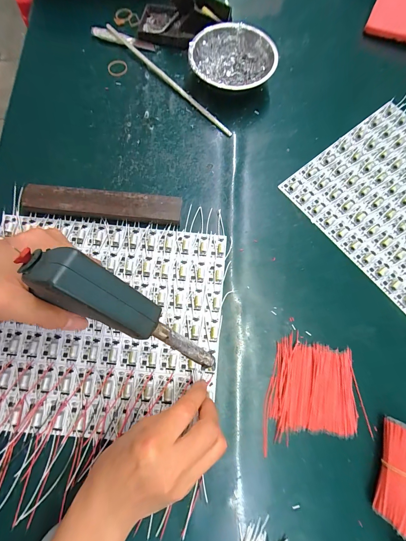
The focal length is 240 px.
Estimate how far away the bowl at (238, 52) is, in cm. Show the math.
Endpoints: (187, 56), (278, 56)
Actual size ≈ 13.9 cm
Size in the image = 278 − 187 = 91 px
Depth = focal length × actual size / size in the image = 240 × 13.9 / 91 = 36.7 cm
